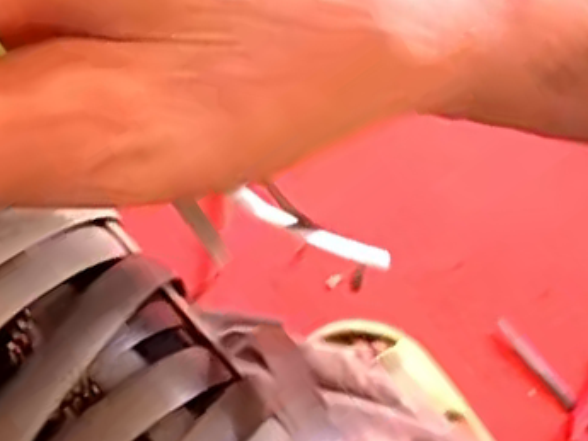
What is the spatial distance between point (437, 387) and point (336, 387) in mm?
370

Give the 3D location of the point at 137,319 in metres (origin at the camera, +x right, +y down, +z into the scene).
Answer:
(-0.029, 0.018, 0.195)

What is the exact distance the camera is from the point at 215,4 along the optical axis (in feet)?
0.458

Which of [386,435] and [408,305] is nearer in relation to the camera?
[386,435]

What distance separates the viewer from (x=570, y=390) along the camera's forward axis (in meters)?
0.890

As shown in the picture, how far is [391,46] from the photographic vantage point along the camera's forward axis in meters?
0.150

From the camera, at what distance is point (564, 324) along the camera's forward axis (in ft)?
2.949

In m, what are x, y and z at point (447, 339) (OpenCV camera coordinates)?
(0.134, 0.104, 0.908)

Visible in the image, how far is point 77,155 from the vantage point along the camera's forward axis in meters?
0.137

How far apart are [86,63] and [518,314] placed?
81.0cm

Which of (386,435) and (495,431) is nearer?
(386,435)

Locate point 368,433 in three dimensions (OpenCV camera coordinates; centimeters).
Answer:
(3.5, 9.9, 48.2)

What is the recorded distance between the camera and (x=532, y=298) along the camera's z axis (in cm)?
90.7

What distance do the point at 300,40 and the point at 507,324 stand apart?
2.559 feet

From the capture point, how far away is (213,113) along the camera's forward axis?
141mm

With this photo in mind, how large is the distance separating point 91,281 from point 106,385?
0.021 metres

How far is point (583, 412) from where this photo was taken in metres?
0.855

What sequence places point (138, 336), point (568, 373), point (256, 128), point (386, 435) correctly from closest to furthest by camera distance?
point (256, 128) < point (138, 336) < point (386, 435) < point (568, 373)

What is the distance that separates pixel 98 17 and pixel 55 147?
18 mm

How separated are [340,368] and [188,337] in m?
0.318

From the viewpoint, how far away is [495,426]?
894mm

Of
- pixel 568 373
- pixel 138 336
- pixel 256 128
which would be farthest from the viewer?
pixel 568 373

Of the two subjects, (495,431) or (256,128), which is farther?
(495,431)
